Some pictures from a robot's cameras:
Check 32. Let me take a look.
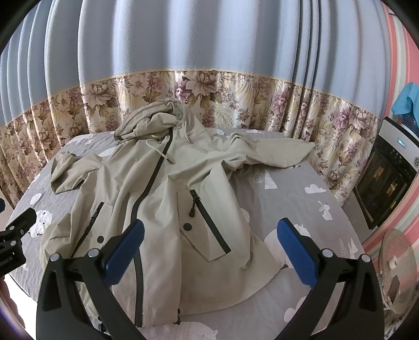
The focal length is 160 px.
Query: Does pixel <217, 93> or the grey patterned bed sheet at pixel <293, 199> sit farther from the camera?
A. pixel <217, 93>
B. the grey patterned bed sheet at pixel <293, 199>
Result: A. pixel <217, 93>
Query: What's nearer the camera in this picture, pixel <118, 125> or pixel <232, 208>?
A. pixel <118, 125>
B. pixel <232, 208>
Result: B. pixel <232, 208>
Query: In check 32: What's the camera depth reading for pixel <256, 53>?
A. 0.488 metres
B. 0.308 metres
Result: A. 0.488 metres
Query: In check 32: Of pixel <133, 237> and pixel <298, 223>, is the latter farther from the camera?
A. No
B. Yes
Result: B. Yes
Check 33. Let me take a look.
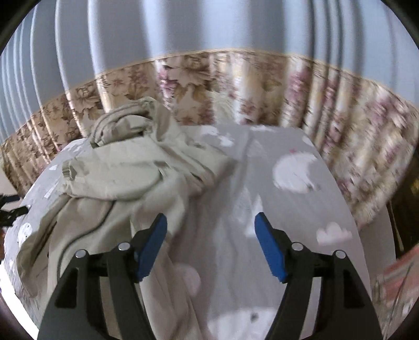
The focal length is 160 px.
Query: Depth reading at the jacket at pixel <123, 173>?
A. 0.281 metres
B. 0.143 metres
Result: A. 0.281 metres
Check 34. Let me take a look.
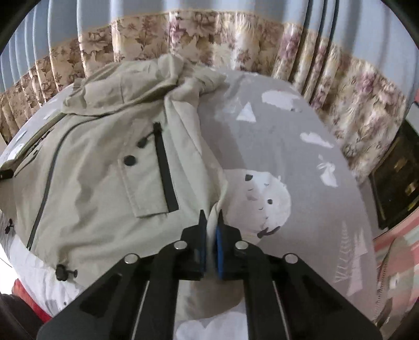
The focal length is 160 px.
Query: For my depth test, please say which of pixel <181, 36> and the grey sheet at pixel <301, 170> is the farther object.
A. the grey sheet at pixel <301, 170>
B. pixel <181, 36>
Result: B. pixel <181, 36>
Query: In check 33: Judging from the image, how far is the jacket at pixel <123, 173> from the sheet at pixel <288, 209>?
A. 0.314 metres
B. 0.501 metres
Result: A. 0.314 metres
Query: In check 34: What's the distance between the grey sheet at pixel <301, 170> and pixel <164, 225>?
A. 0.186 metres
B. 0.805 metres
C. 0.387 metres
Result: A. 0.186 metres
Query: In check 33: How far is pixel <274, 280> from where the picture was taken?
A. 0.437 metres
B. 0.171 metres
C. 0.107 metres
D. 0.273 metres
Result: B. 0.171 metres
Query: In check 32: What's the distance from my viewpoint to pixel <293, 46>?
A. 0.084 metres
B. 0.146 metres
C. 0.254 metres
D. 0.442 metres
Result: D. 0.442 metres
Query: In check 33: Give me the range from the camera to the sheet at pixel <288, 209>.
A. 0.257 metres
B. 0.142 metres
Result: A. 0.257 metres
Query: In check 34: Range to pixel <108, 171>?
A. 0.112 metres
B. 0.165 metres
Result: B. 0.165 metres
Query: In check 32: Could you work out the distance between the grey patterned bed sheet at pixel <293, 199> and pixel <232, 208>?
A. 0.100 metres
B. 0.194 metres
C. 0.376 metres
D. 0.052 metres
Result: B. 0.194 metres
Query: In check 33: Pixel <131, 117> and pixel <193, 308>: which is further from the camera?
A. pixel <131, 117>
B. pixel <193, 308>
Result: A. pixel <131, 117>
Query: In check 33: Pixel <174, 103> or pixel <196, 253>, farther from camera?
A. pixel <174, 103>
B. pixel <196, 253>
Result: A. pixel <174, 103>
